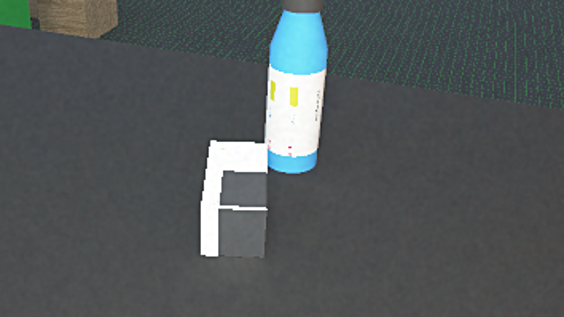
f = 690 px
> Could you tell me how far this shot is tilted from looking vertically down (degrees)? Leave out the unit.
61
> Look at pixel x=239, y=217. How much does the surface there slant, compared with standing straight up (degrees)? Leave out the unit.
1
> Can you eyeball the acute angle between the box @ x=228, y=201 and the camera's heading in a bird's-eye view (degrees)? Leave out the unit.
3
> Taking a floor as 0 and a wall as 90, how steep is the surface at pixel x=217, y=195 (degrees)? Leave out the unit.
0
